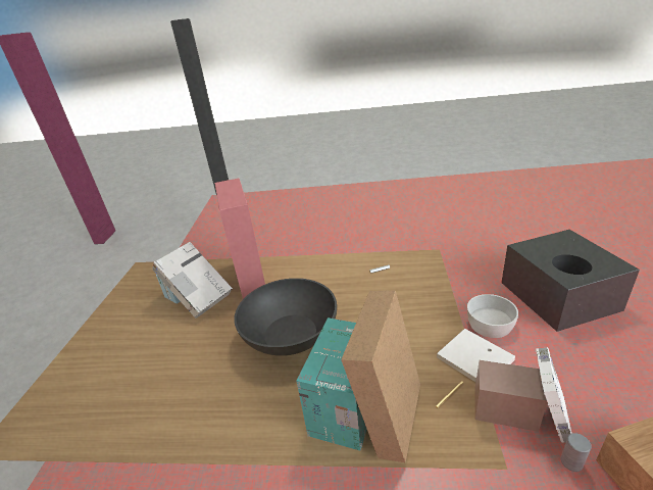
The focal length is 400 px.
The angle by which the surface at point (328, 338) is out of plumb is 90 deg.
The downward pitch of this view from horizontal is 31 deg.
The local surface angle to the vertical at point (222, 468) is 89 deg.
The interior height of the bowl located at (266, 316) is 0.048m.
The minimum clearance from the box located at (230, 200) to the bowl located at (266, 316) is 0.043m.
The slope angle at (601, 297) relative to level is 90 deg.
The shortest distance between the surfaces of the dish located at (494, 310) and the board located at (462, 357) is 0.008m.
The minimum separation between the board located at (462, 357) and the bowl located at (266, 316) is 0.148m.
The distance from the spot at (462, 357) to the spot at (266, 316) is 0.301m.
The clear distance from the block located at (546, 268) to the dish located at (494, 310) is 0.041m.
